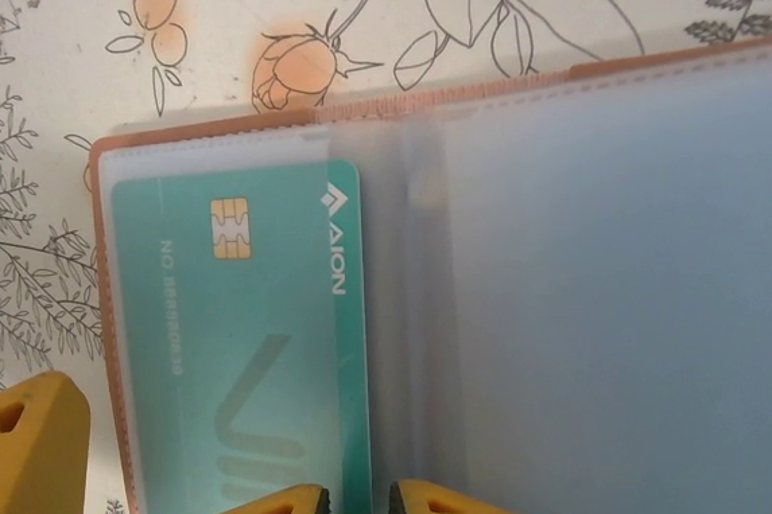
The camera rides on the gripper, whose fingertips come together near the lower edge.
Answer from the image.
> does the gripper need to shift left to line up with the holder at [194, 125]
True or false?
true
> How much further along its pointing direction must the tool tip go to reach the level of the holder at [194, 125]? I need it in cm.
5.0
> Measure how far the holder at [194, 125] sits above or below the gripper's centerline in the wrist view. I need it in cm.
up by 5.8
